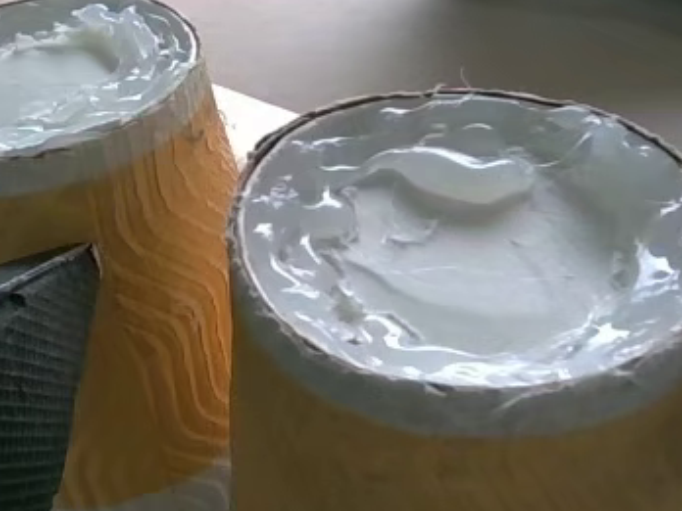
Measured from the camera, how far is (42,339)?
0.083m

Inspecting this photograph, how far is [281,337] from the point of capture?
0.243ft

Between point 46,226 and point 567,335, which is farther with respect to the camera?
point 46,226

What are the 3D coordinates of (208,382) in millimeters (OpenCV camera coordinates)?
(-22, 21, 132)

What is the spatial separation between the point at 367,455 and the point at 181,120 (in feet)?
0.199

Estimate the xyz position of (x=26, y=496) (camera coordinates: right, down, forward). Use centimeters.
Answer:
(-3.0, 2.3, 7.7)

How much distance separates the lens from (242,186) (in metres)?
0.090

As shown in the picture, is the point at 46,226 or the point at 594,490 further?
the point at 46,226

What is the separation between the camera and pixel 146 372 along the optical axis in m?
0.122

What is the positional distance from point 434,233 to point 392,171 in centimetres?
1.1

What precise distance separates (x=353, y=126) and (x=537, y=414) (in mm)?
43

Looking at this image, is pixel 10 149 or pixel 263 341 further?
pixel 10 149

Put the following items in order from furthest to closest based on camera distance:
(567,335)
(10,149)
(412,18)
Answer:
(412,18) > (10,149) > (567,335)

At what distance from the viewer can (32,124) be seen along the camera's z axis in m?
0.105

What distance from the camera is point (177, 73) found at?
0.115m

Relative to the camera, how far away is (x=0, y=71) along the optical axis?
0.339 feet

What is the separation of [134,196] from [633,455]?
0.072 metres

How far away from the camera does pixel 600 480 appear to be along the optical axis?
0.261ft

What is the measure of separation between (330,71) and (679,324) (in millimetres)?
225

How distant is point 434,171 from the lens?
0.092 metres

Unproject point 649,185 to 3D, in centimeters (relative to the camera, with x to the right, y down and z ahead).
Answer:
(3.4, -0.8, 8.6)

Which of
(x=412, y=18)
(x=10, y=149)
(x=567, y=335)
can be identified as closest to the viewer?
(x=567, y=335)

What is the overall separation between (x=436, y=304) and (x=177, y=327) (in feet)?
0.187
